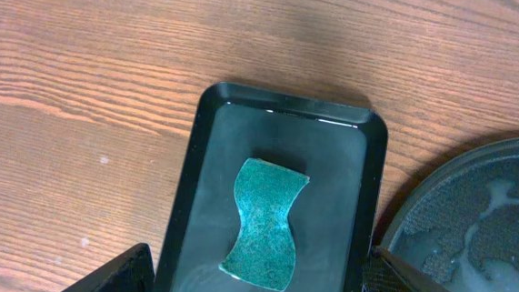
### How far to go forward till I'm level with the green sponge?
approximately 15.5 centimetres

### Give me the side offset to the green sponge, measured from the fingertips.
right 0.8 centimetres

